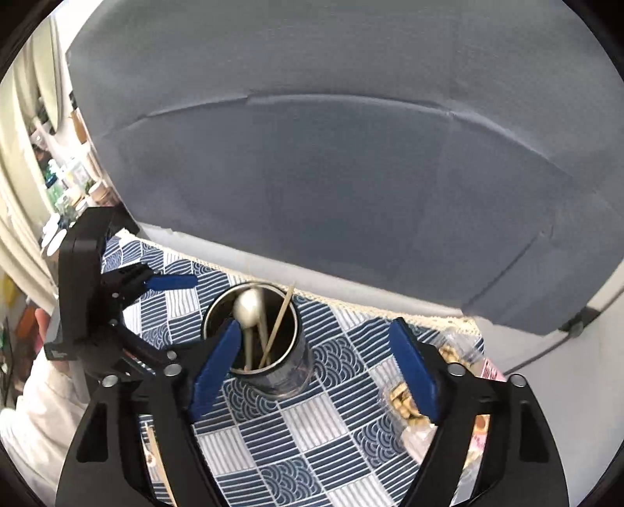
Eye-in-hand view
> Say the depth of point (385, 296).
41.1 cm
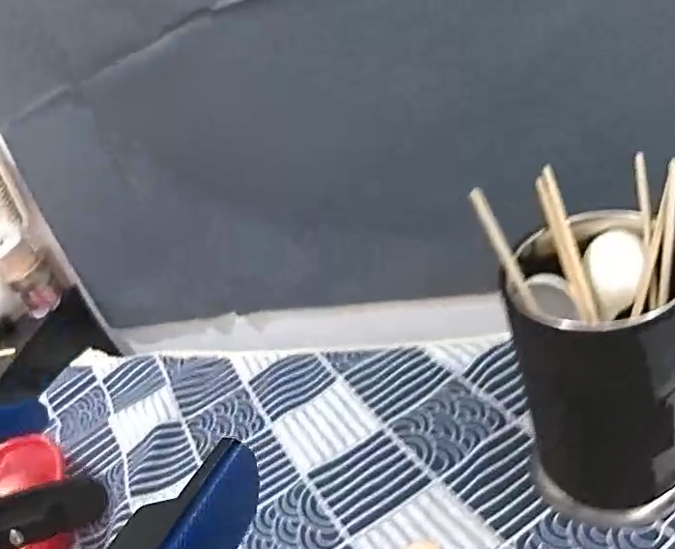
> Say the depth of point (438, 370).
48.9 cm
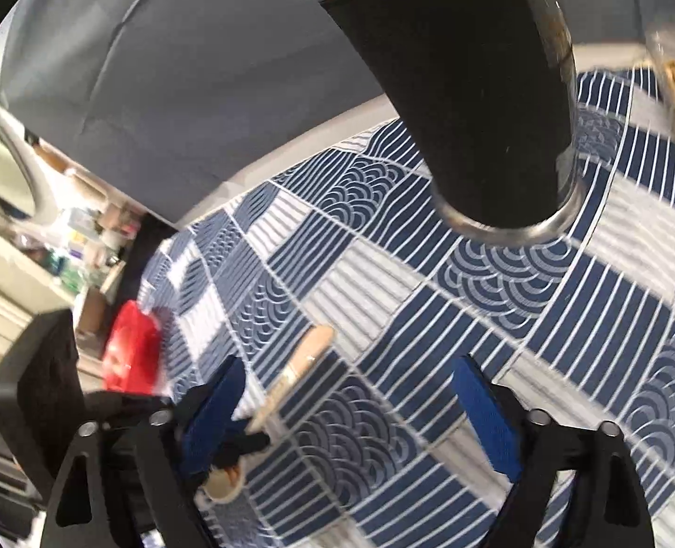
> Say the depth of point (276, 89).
30.1 cm
